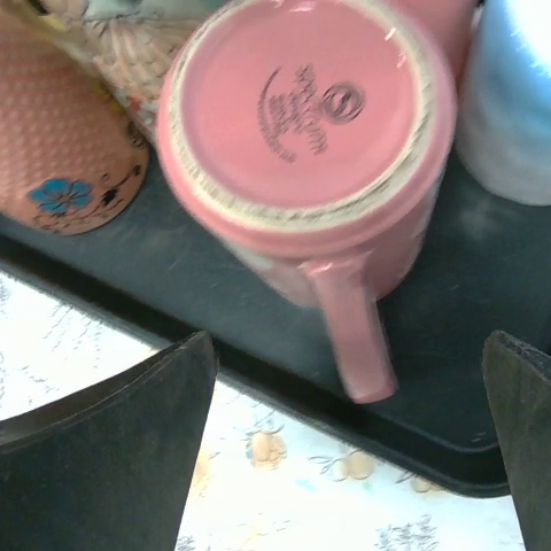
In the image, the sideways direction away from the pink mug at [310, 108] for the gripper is right.
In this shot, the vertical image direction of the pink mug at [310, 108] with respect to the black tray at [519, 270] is up.
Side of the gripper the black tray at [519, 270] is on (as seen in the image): right
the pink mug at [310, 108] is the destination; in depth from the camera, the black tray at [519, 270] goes closer
